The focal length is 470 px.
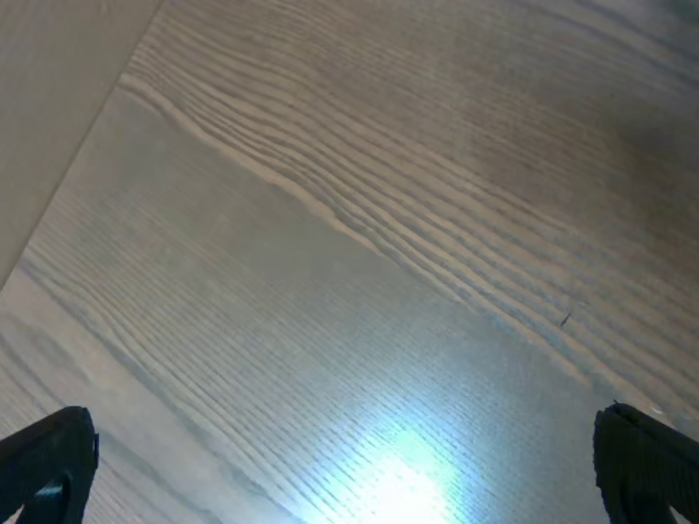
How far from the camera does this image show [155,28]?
42.2 centimetres

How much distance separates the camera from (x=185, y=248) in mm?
388

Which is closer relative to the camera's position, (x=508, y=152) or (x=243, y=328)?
(x=508, y=152)

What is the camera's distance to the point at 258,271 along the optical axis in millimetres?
365

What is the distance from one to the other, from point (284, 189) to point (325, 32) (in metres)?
0.127

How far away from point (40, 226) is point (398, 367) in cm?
35.8

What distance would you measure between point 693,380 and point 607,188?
4.88 inches

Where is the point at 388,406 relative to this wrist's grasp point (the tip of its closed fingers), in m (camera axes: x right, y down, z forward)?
(0.025, 0.065, 0.227)

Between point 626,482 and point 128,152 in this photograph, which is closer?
point 626,482

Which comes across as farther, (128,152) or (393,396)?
(128,152)

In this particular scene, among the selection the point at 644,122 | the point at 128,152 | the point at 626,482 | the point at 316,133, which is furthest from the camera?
the point at 128,152

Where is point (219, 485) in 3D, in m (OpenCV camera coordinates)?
(-0.098, 0.169, 0.357)

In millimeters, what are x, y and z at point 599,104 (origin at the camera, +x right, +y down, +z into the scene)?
(161, -102, 299)

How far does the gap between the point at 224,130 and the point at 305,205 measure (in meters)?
0.099

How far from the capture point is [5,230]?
42.4cm

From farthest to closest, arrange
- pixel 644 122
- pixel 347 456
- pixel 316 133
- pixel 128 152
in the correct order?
pixel 128 152
pixel 316 133
pixel 347 456
pixel 644 122

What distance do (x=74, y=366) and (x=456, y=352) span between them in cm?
32.6

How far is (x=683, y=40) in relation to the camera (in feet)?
0.943

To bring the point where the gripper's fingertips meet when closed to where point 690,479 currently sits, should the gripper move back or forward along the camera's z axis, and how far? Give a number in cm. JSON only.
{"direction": "back", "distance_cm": 3.0}

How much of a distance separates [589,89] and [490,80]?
64 millimetres

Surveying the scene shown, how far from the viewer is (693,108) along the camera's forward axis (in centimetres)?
28.2

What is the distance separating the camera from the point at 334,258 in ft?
1.136

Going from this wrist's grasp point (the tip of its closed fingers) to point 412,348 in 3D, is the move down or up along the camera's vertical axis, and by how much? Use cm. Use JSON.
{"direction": "down", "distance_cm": 2.5}

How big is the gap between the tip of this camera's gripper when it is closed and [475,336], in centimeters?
23.0

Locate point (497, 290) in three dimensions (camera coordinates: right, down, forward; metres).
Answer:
(0.097, 0.019, 0.308)

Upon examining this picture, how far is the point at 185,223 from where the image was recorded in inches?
15.37

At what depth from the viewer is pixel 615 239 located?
289mm
